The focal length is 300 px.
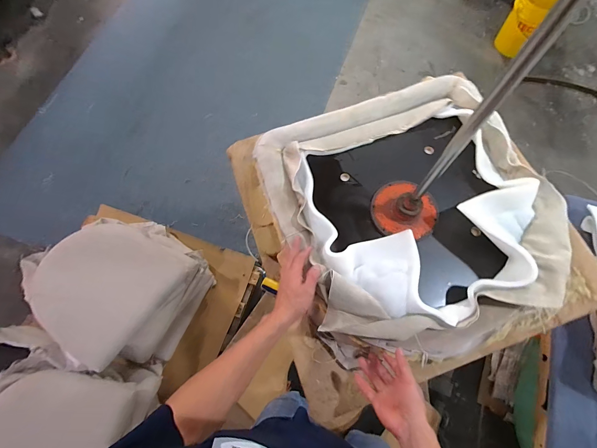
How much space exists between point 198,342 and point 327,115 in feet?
4.246

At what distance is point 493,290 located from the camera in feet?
1.827

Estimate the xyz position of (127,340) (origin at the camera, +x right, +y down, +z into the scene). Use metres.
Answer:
(-0.645, 0.437, 1.133)

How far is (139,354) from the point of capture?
1.174 meters

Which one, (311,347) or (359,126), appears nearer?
(311,347)

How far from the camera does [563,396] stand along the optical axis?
0.823 metres

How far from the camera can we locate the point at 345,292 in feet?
1.783

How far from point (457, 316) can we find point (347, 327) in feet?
0.673

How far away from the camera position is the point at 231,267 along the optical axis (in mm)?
1589

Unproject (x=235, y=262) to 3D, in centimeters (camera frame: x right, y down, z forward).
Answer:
(-33.2, 20.5, 158.9)

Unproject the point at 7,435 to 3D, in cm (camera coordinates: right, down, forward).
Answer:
(-99.6, 72.2, 102.9)

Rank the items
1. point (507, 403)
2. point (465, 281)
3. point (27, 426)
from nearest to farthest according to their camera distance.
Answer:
point (465, 281) < point (27, 426) < point (507, 403)

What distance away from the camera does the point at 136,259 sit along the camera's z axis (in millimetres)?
1224

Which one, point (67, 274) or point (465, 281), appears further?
point (67, 274)

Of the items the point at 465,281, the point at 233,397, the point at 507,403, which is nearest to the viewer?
the point at 233,397

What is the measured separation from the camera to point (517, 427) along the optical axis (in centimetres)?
128.2

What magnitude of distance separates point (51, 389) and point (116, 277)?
42.3 centimetres

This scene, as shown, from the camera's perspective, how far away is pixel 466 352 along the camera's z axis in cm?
58.4

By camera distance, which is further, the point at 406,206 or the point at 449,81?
the point at 449,81

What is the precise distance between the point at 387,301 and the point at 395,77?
6.989 ft

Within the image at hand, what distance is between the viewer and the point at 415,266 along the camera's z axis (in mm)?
563

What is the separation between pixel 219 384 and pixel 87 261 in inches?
39.58

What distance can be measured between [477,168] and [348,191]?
0.952 feet
